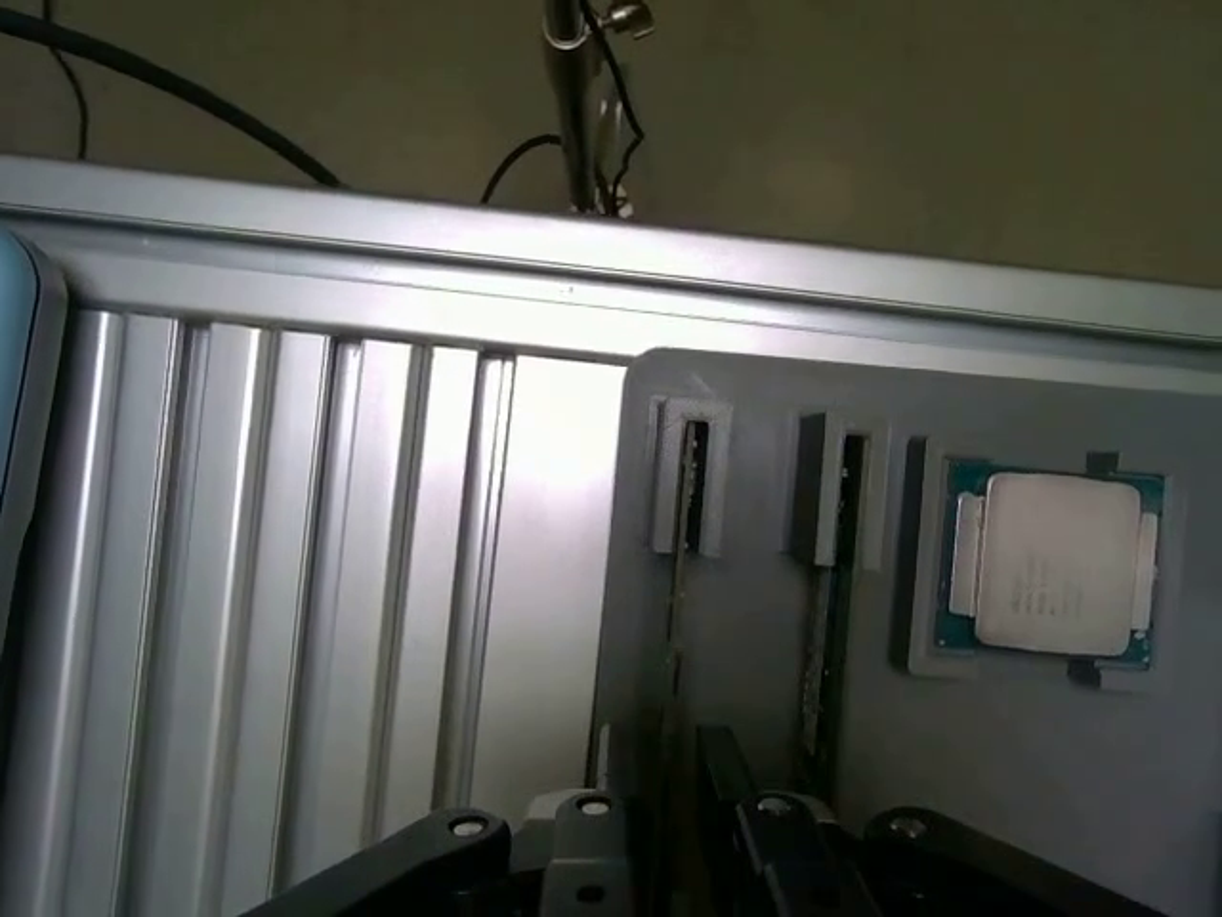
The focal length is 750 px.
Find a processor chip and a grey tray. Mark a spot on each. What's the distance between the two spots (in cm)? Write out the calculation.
Processor chip: at (1054, 566), depth ≈ 17.7 cm
Grey tray: at (764, 480), depth ≈ 19.0 cm
Gap in the image plane ≈ 7.0 cm
Depth gap = 19.0 - 17.7 = 1.3 cm
Straight-line distance = √(gap in the image plane² + depth gap²) = √(7.0² + 1.3²) = 7.1 cm
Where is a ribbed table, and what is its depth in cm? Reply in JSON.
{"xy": [289, 575], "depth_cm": 19.7}
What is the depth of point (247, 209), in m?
0.196
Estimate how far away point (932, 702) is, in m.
0.191
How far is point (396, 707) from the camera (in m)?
0.198
